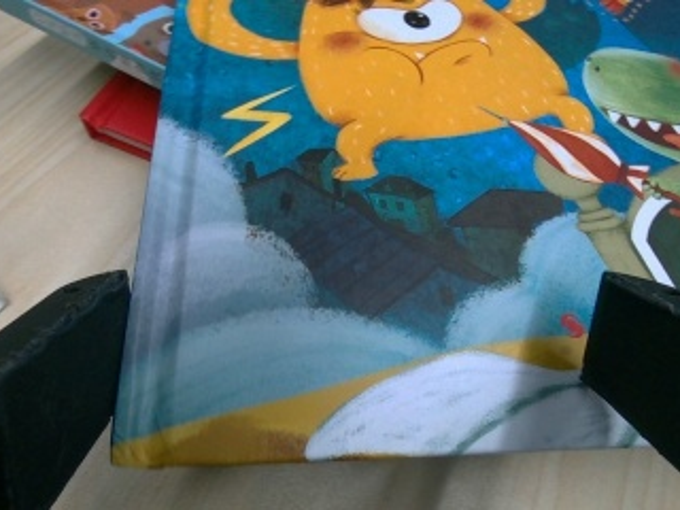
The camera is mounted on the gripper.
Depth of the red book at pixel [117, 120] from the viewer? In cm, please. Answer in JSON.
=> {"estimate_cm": 15.2}
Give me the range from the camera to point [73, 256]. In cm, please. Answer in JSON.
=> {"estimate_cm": 13.8}
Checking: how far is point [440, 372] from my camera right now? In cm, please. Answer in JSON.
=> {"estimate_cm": 9.1}
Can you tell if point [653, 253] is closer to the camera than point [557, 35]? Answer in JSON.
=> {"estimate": true}
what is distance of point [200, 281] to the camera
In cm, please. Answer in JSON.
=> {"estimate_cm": 9.1}
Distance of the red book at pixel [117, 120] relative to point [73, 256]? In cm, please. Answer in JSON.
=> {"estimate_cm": 4.9}
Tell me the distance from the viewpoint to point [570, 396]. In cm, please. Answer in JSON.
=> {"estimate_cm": 9.2}
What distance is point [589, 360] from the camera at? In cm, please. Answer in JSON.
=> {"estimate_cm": 8.7}
